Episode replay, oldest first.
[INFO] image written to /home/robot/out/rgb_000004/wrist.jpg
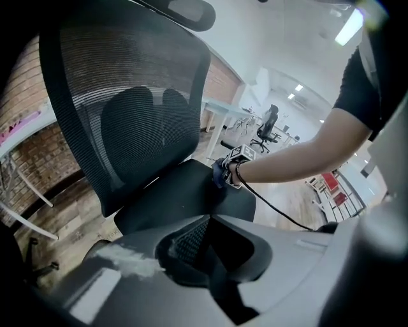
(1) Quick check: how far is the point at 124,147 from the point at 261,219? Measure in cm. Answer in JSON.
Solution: {"answer_cm": 136.9}
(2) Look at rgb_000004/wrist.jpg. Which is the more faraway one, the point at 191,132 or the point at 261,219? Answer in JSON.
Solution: {"answer": "point at 261,219"}
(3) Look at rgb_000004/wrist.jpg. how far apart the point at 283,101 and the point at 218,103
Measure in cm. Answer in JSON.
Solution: {"answer_cm": 532.7}
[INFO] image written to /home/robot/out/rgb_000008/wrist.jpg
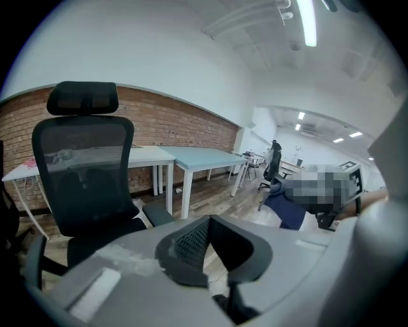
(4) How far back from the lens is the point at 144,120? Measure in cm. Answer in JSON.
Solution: {"answer_cm": 97.1}
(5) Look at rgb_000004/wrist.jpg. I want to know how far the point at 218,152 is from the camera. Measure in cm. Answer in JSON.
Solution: {"answer_cm": 165.7}
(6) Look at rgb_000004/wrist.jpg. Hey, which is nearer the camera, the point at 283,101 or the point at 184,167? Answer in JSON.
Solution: {"answer": "point at 184,167"}
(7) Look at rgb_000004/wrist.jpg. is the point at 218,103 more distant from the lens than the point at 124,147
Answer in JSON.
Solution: {"answer": true}
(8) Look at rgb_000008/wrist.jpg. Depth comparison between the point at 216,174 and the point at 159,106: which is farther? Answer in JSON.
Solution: {"answer": "point at 216,174"}
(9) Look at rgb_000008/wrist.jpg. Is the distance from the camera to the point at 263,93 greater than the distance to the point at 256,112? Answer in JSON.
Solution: {"answer": false}
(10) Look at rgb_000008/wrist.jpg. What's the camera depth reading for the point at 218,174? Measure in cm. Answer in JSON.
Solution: {"answer_cm": 249.2}
